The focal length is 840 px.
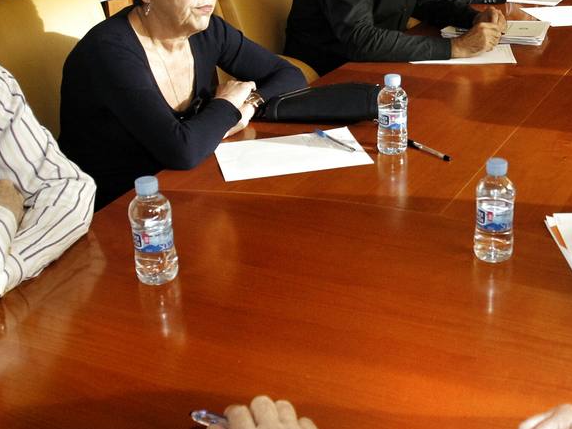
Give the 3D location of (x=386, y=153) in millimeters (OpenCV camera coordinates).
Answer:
(238, -144, 1958)

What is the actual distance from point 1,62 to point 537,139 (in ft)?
4.60

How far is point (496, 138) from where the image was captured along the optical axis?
2.02 m

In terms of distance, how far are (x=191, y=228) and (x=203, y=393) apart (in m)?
0.51

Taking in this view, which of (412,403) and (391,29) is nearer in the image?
(412,403)

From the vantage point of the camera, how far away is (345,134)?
2056 millimetres

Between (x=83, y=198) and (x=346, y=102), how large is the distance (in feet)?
2.41

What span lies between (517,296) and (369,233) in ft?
1.11

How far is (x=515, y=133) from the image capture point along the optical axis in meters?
2.05

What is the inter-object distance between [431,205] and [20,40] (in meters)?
1.29

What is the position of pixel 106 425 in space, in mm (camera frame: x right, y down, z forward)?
(-225, 269, 1154)

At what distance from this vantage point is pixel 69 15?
250cm

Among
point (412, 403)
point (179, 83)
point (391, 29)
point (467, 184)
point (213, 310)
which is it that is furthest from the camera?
point (391, 29)

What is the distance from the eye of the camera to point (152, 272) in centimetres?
149

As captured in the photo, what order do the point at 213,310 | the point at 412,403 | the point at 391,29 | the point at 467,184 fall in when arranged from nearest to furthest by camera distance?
the point at 412,403, the point at 213,310, the point at 467,184, the point at 391,29

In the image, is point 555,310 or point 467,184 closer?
point 555,310

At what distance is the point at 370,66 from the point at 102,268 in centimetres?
141

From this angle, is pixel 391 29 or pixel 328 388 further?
pixel 391 29

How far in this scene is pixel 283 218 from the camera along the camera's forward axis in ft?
5.45

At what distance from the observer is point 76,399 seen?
1.21 meters

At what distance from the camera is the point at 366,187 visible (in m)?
1.78

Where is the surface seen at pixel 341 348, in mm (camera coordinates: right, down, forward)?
(85, 196, 1253)

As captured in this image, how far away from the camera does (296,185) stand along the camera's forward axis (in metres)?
1.81
